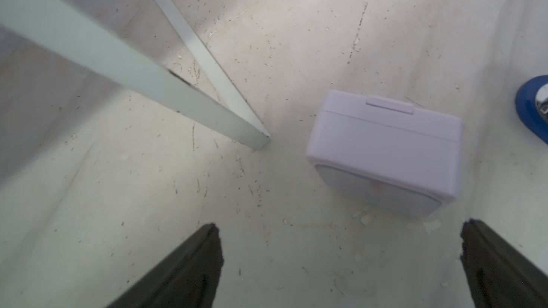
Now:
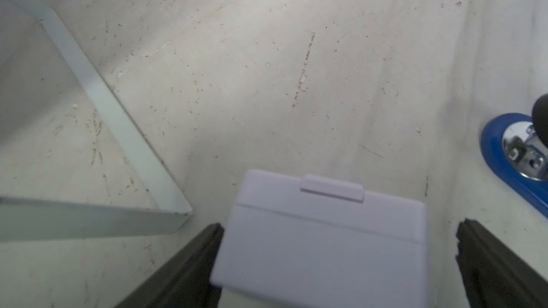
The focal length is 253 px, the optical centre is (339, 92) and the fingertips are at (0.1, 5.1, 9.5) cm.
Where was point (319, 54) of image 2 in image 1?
[370, 21]
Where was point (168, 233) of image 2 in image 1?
[254, 149]
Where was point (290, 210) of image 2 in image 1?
[360, 116]
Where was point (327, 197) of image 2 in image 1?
[386, 109]
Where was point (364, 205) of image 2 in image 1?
[413, 116]
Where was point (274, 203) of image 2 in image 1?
[348, 111]
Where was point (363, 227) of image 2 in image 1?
[413, 129]
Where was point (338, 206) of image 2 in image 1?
[394, 115]
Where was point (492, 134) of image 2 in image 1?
[527, 93]
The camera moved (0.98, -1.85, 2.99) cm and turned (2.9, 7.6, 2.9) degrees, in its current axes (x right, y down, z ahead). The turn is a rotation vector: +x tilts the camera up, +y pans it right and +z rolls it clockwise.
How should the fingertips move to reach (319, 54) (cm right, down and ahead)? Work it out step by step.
Match in image 1: (370, 21)
Lens distortion: small, but non-square pixels can throw off triangulation
Depth ≈ 17.2 cm
Right of the camera ≈ -1.4 cm
Down from the camera ≈ -2.4 cm
Offset = (right, down, depth) - fingertips = (-1.4, -2.4, 17.2) - (0.1, 5.1, 9.5) = (-1.5, -7.5, 7.7) cm
If I closed now, would that point be between the fingertips? no
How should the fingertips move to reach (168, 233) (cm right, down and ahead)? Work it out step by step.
Match in image 1: (254, 149)
Lens distortion: small
With the camera's turn undone = (254, 149) rotated by (-2.9, -7.6, -2.9) degrees = (217, 172)
Parallax in y = 172 - 233 = -61 px
Pixels from centre = 172 - 92 = 80 px
Depth = (focal length × move down - pixels from centre × move ahead) / parallax = (253 × (-1.85) - 80 × 2.99) / (-61) = (-468.05 - 239.2) / (-61) = -707.25 / (-61) = 11.6 cm
Right of the camera ≈ -7.9 cm
Down from the camera ≈ 6.1 cm
Offset = (right, down, depth) - fingertips = (-7.9, 6.1, 11.6) - (0.1, 5.1, 9.5) = (-8.0, 1.0, 2.1) cm
If I closed now, would that point be between the fingertips? no
